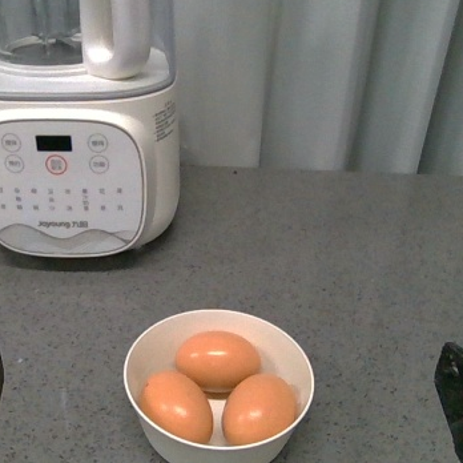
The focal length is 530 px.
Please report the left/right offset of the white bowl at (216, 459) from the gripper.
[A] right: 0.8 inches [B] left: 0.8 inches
A
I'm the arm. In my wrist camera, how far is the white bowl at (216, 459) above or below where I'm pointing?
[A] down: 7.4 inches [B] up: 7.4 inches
A
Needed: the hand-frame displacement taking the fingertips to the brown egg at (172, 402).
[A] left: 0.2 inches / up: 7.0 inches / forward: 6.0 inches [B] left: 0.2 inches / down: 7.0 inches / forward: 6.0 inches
B
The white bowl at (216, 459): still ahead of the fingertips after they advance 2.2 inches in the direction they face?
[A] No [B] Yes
B
